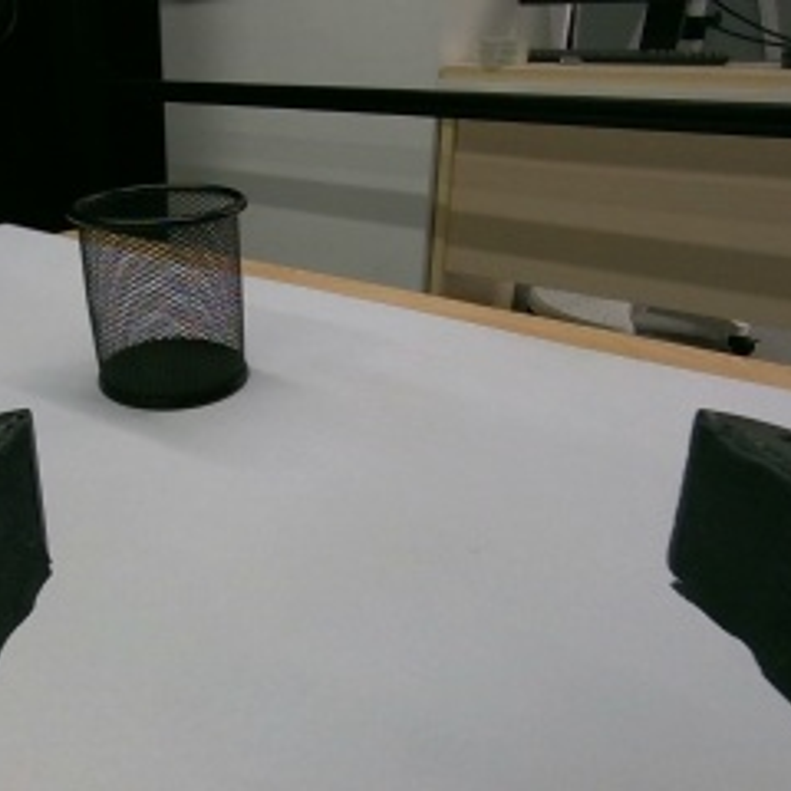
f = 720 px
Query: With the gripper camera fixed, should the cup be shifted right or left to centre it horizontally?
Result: right
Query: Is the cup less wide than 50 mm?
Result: no
